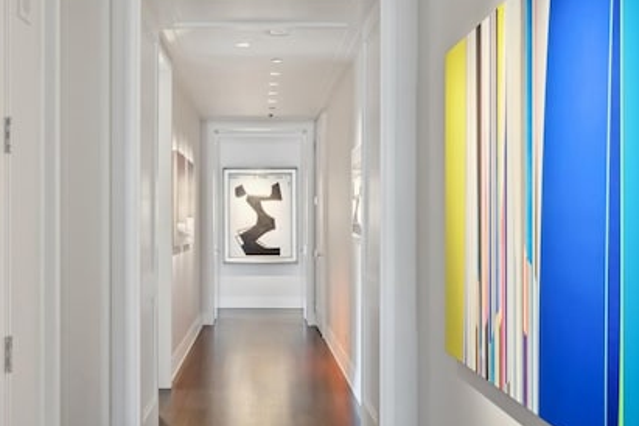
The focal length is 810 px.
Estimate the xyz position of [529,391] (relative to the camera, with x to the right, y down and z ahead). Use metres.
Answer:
(0.58, 0.49, 2.26)

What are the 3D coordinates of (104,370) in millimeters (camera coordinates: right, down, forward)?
(-1056, 777, 3891)

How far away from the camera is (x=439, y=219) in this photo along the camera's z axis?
11.9 ft

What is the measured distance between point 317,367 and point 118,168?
3.66 meters

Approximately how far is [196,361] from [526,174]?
5.53 meters

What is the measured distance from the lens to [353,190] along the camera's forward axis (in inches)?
239

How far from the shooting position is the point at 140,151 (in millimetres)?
4142

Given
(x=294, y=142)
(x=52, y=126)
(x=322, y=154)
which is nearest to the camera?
(x=52, y=126)

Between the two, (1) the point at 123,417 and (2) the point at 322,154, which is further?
(2) the point at 322,154

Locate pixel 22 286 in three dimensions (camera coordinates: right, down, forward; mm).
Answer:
(-977, 243, 2590)

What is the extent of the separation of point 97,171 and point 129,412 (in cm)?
122

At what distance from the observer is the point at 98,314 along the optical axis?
12.7ft

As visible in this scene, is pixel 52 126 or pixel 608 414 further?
pixel 52 126

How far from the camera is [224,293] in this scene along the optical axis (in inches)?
473

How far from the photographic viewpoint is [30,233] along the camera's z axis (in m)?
2.68

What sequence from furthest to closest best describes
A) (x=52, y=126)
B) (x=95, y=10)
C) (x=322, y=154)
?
1. (x=322, y=154)
2. (x=95, y=10)
3. (x=52, y=126)

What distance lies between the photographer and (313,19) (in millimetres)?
4869

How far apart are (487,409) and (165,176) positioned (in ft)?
12.8

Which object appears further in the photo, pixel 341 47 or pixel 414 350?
pixel 341 47

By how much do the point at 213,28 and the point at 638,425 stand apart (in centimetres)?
408

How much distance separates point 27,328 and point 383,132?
2092 mm

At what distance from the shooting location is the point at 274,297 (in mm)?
12010

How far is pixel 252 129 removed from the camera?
10405 millimetres
